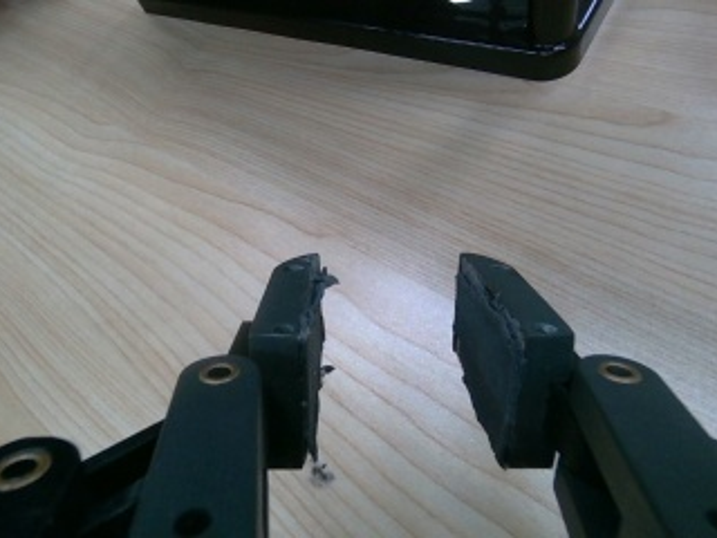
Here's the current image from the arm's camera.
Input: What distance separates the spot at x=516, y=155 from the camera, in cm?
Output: 17.9
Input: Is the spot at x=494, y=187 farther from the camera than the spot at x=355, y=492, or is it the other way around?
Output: spot at x=494, y=187
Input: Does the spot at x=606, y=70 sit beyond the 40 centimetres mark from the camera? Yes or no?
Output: no
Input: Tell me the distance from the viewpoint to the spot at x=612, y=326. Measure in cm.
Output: 14.3
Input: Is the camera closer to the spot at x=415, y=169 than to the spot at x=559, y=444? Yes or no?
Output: no
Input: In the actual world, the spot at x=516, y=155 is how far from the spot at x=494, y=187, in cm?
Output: 1.6
